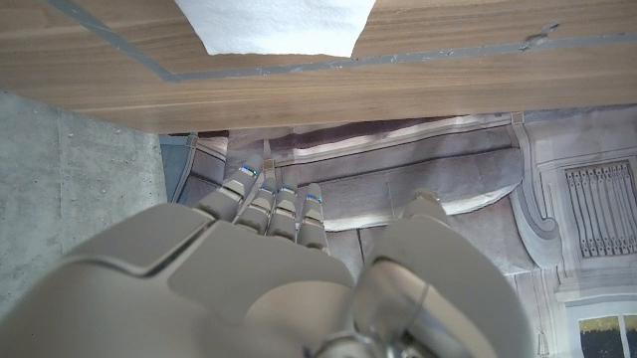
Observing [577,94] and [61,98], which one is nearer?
[61,98]

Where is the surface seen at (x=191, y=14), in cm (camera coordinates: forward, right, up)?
(17.9, -10.4, 12.9)

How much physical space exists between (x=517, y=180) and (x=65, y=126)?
90.6cm

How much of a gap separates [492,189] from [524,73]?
26.9cm

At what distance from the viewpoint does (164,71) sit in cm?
26.4

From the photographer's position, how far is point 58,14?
17.7 centimetres

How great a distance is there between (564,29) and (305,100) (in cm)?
31.7

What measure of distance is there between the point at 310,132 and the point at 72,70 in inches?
15.71

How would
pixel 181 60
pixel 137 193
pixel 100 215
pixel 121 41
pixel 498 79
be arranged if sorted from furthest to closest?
1. pixel 137 193
2. pixel 100 215
3. pixel 498 79
4. pixel 181 60
5. pixel 121 41

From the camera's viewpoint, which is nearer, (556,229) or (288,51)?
(288,51)

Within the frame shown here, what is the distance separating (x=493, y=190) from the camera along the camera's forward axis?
0.52 m

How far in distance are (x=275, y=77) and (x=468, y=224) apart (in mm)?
508

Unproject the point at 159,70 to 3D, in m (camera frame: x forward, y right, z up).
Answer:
(0.262, -0.190, 0.127)

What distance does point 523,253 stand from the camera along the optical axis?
1.709 feet

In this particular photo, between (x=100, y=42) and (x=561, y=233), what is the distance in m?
0.87

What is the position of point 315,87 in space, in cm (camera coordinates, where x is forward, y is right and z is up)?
(33.0, -0.8, 13.7)

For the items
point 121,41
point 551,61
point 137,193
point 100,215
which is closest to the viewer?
point 121,41

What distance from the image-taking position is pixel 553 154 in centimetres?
52.6

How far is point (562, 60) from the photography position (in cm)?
29.6

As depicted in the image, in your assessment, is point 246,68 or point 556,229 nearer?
point 246,68

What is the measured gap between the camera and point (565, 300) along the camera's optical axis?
0.52m

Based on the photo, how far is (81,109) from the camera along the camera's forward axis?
0.36m

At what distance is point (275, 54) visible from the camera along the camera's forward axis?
244 mm
